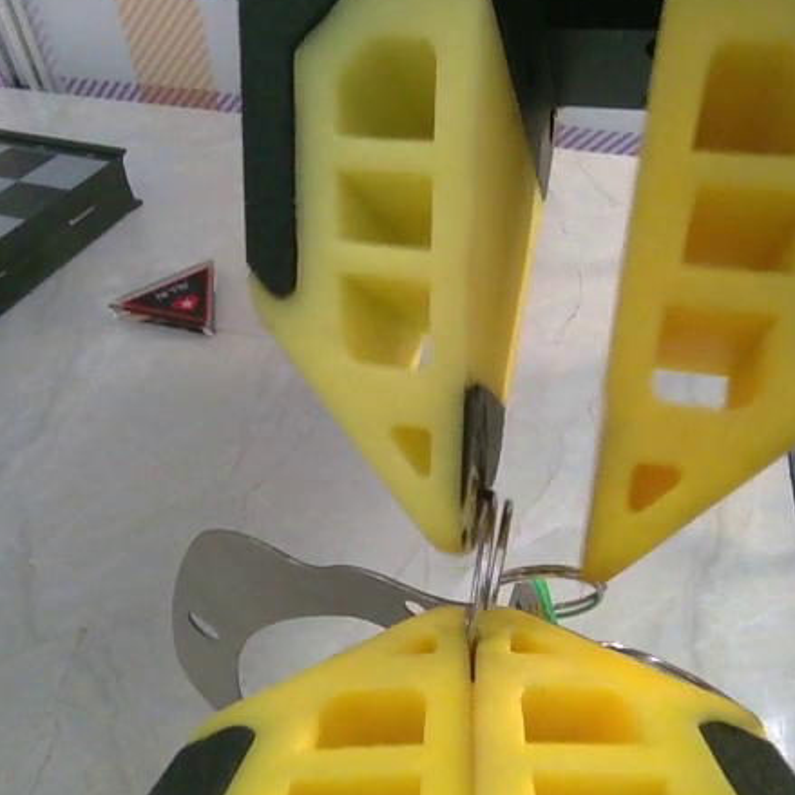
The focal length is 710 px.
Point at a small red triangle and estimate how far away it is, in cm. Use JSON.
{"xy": [171, 299], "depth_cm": 42.0}
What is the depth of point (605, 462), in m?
0.074
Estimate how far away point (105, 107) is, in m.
0.648
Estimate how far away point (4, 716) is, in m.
0.250
